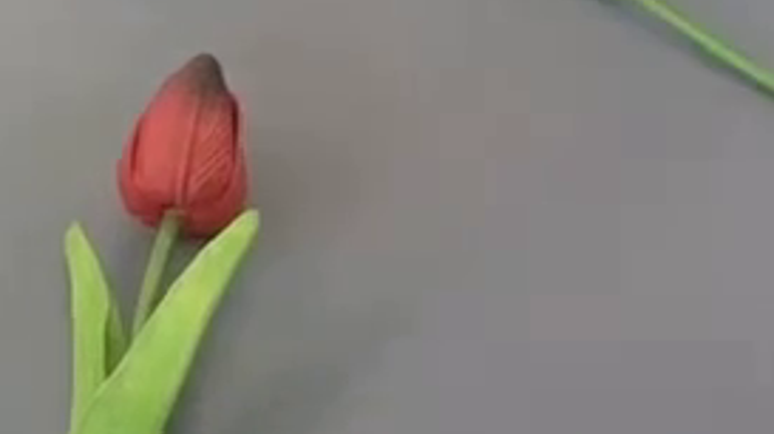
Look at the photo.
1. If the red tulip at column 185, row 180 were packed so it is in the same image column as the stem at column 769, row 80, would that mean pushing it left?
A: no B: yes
A
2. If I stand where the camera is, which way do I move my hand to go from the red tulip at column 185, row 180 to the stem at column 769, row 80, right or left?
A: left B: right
B
